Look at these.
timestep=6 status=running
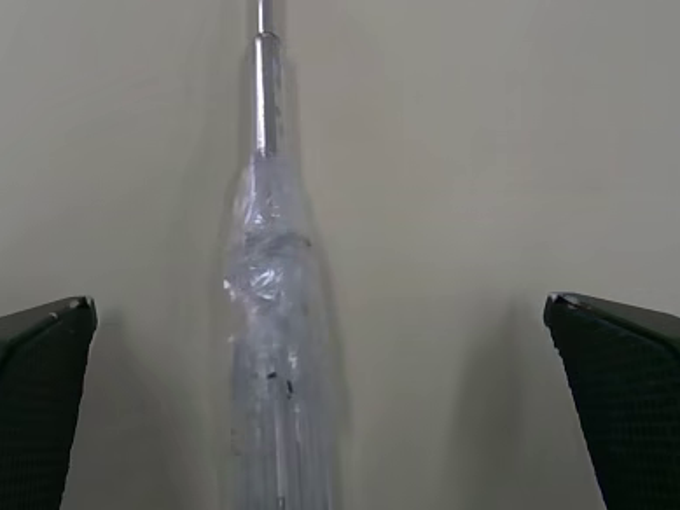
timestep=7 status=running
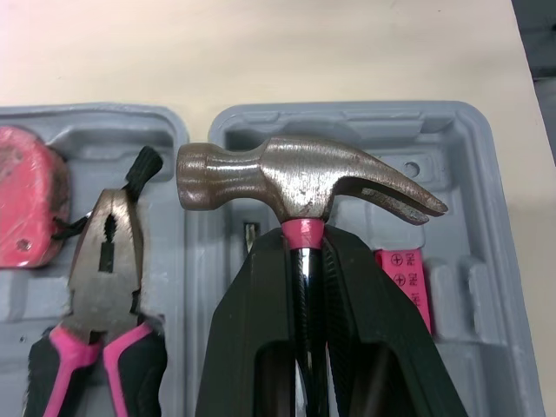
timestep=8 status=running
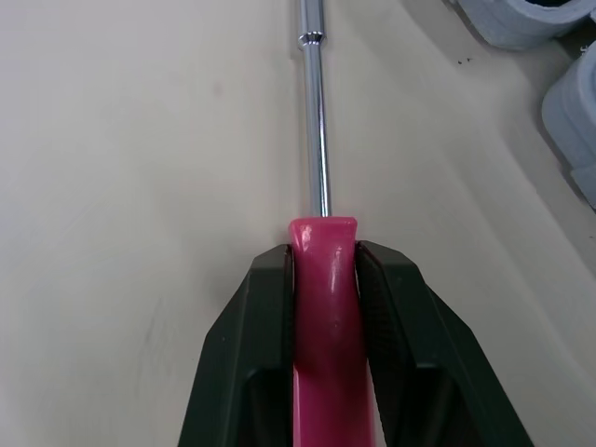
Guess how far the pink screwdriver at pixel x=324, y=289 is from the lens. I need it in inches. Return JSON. {"answer_in": 3.5}
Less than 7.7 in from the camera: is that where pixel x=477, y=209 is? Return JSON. {"answer": true}
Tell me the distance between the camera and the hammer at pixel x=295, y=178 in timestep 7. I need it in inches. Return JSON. {"answer_in": 3.7}
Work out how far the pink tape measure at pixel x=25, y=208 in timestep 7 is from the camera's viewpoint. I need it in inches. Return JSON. {"answer_in": 5.4}
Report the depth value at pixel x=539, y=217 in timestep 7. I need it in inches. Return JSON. {"answer_in": 5.8}
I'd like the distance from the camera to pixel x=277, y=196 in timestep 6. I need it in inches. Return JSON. {"answer_in": 4.4}
